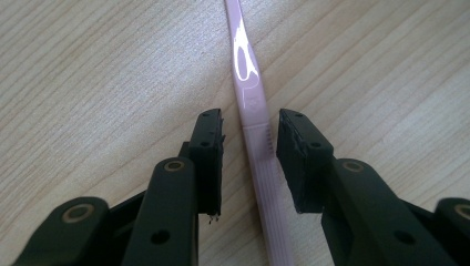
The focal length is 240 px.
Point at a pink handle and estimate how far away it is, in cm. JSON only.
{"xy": [253, 133], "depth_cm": 11.5}
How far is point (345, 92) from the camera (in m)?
0.118
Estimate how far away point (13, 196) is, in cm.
11.6
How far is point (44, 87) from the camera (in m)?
0.109
